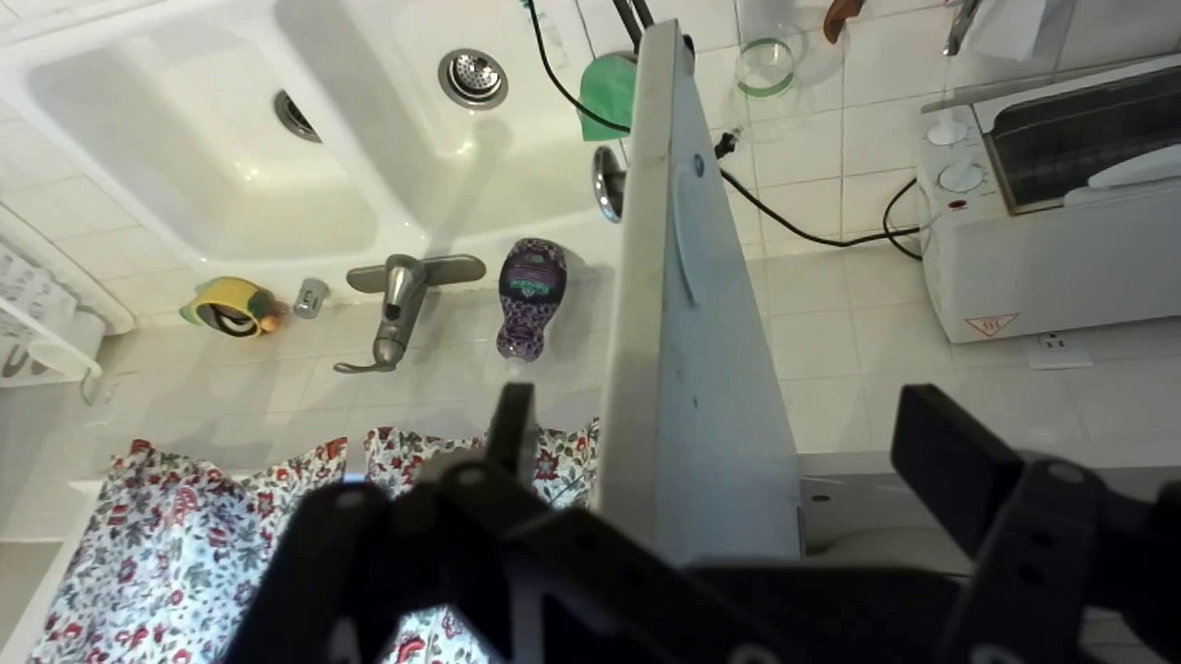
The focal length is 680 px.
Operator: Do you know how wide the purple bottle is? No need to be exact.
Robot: About 9 centimeters, judging by the image.
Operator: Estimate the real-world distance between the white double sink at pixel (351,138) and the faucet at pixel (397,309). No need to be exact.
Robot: I get 27 centimeters.
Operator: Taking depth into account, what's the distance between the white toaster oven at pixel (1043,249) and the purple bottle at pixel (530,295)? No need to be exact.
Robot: They're about 63 centimeters apart.
